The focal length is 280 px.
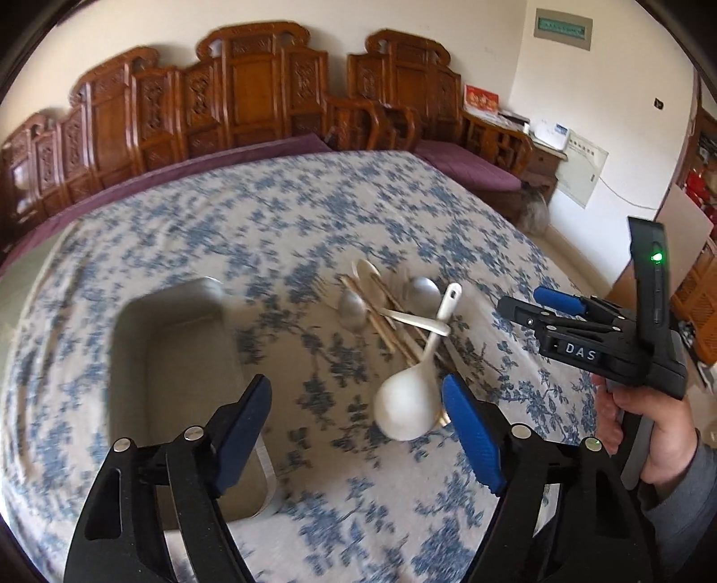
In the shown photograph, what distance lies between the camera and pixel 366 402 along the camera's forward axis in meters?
0.23

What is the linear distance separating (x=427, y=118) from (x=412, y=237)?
4.215 feet

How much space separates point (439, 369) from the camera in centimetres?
25.2

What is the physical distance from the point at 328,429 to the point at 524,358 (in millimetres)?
225

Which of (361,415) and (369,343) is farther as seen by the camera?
(369,343)

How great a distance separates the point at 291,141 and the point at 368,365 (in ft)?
3.79

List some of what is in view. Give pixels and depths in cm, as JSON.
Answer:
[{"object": "floral tablecloth", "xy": [278, 215], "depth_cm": 40.9}, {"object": "white ladle", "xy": [410, 399], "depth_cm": 20.1}, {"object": "grey tray", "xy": [179, 359], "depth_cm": 22.7}]

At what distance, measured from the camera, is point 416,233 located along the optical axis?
1.338ft

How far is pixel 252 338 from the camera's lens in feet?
0.84

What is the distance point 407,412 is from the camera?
0.647 feet

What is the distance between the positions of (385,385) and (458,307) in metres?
0.15

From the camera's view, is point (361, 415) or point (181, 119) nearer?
point (361, 415)

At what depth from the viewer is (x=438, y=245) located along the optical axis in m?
0.39

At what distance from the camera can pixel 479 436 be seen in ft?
0.26

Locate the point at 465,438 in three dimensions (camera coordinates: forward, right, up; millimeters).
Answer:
(87, 39, -49)

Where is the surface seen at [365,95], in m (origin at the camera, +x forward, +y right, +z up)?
(1.076, 0.039, 1.036)

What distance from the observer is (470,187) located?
3.034ft

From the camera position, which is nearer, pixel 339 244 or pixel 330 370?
pixel 330 370
